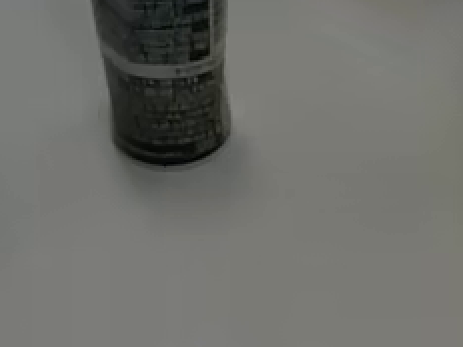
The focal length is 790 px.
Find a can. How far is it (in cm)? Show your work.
Pixel: (158, 12)
Edges: (92, 10), (226, 10)
Size in pixels = 226 - 92 = 134 px
Real size ≈ 4.7 cm
Distance = focal length · real size / size in pixels = 790 · 4.7 / 134 = 27.7 cm
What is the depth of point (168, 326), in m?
0.266
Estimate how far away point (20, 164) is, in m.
0.311
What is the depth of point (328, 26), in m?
0.388
